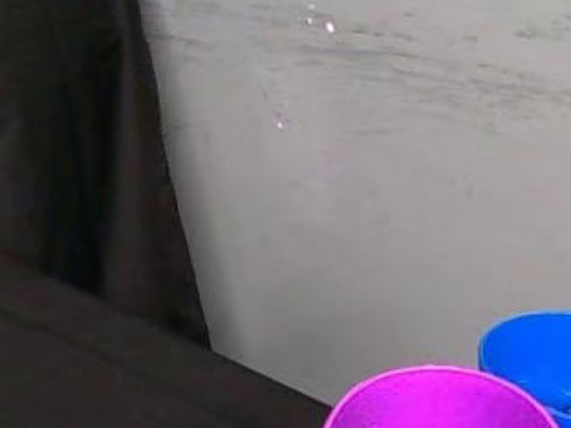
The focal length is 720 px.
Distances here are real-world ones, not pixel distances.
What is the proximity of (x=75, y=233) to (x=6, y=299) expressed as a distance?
24.5 centimetres

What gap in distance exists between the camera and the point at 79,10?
32.29 inches

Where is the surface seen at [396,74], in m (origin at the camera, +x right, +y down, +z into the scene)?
(0.105, -0.131, 0.674)

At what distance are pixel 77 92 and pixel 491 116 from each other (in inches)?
18.30

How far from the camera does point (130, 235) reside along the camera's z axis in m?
0.906

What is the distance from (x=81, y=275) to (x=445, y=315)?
1.439 ft

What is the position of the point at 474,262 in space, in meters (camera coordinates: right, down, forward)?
(0.184, 0.047, 0.681)

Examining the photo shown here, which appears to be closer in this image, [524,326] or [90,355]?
[524,326]

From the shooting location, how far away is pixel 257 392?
48.4 centimetres

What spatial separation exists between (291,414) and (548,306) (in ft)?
0.976

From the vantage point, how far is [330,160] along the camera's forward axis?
77.5cm

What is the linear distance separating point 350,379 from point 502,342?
27.32 inches

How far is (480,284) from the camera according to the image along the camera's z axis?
2.244ft

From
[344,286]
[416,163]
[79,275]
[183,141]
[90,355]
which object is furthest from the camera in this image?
[183,141]

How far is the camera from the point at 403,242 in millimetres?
738

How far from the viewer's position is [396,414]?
16.1 cm

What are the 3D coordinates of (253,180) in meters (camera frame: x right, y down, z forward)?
(-0.036, -0.040, 0.881)

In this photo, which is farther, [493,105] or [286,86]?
[286,86]

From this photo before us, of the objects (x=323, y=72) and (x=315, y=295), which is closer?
(x=323, y=72)

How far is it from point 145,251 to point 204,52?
249 millimetres

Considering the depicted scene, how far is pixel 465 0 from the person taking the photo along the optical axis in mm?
595

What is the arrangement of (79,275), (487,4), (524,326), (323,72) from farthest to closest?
(79,275) → (323,72) → (487,4) → (524,326)

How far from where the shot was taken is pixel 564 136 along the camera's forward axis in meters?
0.568
